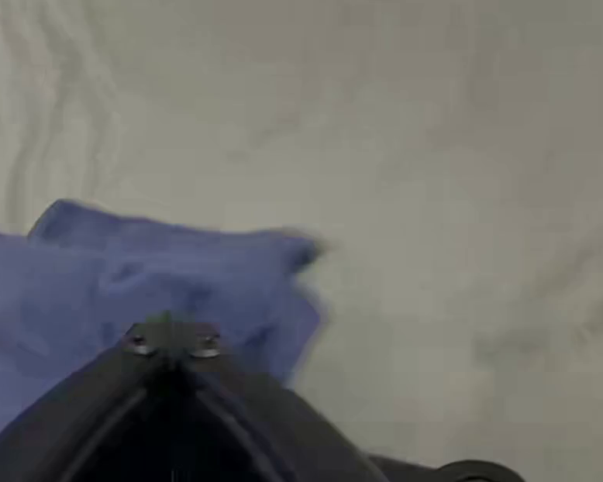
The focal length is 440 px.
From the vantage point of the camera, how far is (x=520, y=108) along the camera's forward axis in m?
0.184

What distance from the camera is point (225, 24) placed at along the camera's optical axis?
0.281m

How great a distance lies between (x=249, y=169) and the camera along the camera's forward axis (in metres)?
0.227

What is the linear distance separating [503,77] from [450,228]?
0.255ft

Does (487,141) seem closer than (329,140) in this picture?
Yes

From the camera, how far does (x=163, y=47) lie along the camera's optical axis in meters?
0.299

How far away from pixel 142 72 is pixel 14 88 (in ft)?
0.646

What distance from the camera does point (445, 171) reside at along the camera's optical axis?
0.190 metres

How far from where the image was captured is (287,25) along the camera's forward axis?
0.257 metres

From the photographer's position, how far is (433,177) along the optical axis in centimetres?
19.0

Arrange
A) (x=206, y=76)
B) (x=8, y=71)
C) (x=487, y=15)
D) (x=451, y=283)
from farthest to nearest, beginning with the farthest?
(x=8, y=71), (x=206, y=76), (x=487, y=15), (x=451, y=283)

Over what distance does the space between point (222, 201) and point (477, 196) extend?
12.4cm

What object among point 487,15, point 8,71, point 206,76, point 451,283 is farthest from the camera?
point 8,71

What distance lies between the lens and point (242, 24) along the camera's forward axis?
10.79 inches

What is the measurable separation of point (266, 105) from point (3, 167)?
0.815 feet

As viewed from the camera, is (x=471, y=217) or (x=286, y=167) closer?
(x=471, y=217)

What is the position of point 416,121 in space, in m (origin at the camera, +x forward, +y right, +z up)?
(0.202, 0.056, 0.053)

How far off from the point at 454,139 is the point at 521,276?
0.067m

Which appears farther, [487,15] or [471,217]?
[487,15]

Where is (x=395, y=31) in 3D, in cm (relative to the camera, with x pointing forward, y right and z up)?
(22.4, 5.7, 11.0)

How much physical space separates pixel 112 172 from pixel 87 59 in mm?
155

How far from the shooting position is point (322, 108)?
22.5cm

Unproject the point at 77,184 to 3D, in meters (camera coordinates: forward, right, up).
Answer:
(0.272, -0.152, 0.034)
